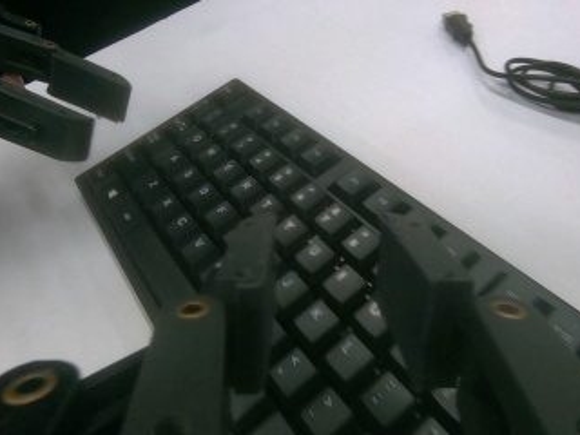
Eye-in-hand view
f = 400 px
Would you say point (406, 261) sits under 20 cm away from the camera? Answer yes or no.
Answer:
yes
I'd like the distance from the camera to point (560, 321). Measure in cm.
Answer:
It's 13.7 cm away.
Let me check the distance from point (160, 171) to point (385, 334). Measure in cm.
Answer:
It's about 15.9 cm.
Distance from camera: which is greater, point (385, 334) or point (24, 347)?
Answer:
Point (24, 347) is the more distant one.
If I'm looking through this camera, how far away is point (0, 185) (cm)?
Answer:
28.0 cm from the camera.
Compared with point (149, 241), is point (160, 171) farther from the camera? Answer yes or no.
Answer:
yes
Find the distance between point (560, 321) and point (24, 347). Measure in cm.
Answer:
Around 23.7 cm, point to point.
